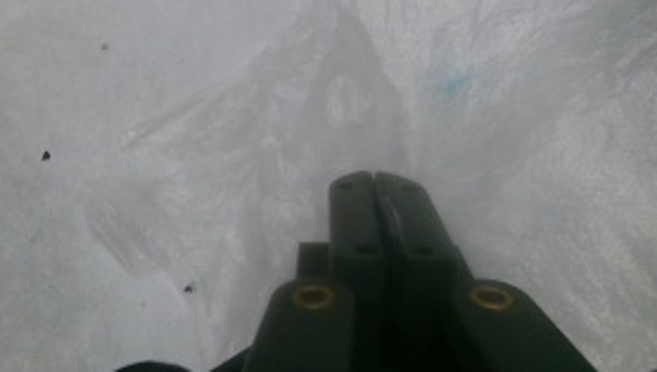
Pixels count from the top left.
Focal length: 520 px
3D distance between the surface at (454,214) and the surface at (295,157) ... 4.0cm
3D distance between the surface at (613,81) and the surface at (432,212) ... 6.9cm
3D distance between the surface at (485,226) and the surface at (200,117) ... 7.8cm
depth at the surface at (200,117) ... 13.8cm
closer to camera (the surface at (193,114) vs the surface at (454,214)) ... the surface at (454,214)
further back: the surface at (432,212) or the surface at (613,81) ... the surface at (613,81)
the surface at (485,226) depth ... 10.6cm
